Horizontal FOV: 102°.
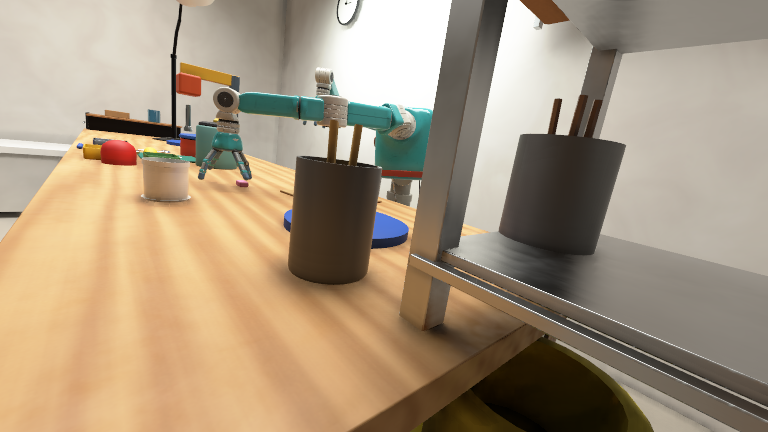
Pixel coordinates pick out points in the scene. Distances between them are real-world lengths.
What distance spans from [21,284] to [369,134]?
264.4 cm

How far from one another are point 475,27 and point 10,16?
4196 millimetres

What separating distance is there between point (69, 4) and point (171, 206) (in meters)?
3.683

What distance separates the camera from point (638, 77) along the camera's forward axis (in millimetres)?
1397

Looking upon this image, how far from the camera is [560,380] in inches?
18.49

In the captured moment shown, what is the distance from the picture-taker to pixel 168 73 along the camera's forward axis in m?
3.332

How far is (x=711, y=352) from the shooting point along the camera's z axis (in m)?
0.180

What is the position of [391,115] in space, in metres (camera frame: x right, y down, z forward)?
(0.026, -0.354, 1.096)

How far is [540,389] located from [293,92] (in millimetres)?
4076

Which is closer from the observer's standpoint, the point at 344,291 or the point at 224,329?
the point at 224,329

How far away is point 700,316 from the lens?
23.1cm

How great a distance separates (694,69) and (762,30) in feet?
4.146

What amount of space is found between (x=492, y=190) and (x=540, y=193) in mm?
1660

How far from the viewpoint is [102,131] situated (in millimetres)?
2418

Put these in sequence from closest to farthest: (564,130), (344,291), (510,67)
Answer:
(344,291)
(564,130)
(510,67)

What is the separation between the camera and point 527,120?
176.6cm

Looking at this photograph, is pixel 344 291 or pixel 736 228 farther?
pixel 736 228

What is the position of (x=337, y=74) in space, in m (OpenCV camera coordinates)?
(-0.471, -1.432, 3.150)

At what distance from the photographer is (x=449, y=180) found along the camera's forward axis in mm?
286

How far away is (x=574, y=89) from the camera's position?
1.587m

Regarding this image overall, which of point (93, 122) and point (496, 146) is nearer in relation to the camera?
point (496, 146)

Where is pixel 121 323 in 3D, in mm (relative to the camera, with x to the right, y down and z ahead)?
(-222, 91, 263)

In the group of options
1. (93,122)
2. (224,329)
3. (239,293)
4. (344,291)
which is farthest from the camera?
(93,122)
